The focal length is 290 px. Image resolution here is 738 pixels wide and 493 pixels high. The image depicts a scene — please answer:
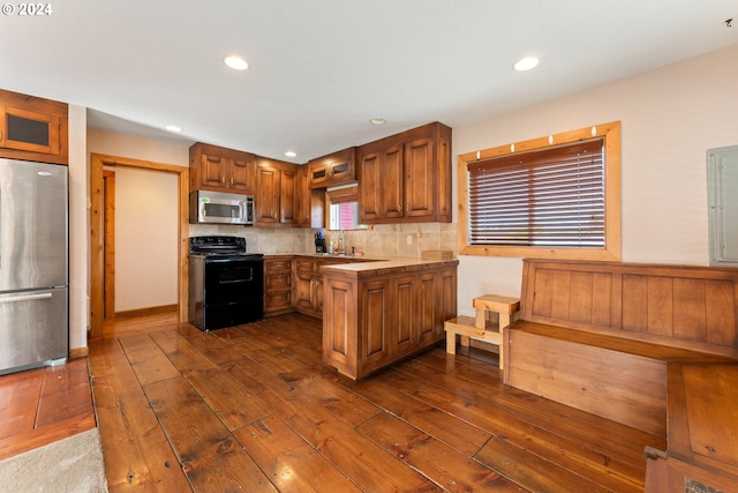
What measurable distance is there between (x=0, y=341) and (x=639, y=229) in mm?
5360

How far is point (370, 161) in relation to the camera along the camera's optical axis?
393 cm

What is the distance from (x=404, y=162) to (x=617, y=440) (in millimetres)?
2996

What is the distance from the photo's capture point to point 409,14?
5.54 feet

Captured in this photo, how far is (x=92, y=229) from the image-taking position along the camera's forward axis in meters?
3.47

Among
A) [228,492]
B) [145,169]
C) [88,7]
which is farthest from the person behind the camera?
[145,169]

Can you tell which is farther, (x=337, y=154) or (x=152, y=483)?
(x=337, y=154)

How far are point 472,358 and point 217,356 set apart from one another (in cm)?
256

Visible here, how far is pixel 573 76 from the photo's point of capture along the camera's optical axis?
235 centimetres

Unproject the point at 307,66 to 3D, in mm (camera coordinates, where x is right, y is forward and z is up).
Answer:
(-462, 2207, 1346)

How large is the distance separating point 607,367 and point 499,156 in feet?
6.84

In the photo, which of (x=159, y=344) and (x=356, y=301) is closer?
(x=356, y=301)

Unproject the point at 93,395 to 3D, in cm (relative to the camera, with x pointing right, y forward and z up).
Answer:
(-207, 222, -112)

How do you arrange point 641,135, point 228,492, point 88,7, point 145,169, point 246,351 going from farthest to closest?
point 145,169 > point 246,351 > point 641,135 > point 88,7 > point 228,492

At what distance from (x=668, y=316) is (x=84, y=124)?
17.3ft

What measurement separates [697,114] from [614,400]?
2111 mm

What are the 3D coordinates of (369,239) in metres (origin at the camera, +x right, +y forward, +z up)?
(0.01, 4.42, 0.10)

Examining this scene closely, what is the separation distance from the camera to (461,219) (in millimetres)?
3350

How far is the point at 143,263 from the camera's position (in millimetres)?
4715

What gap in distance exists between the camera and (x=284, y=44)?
1.95 metres

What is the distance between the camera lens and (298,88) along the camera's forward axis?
2.53 meters

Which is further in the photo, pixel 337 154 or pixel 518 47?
pixel 337 154

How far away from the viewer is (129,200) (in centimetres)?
457
